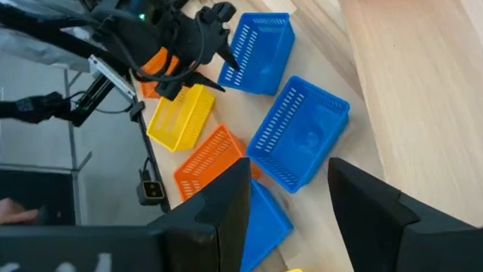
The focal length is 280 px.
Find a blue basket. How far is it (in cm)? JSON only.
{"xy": [264, 37], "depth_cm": 56.7}
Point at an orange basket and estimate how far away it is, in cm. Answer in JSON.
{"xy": [215, 156], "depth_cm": 54.5}
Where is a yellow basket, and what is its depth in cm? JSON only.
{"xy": [192, 111], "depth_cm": 55.1}
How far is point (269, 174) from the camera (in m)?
0.420
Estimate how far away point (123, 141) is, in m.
2.138
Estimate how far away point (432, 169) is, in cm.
24.1
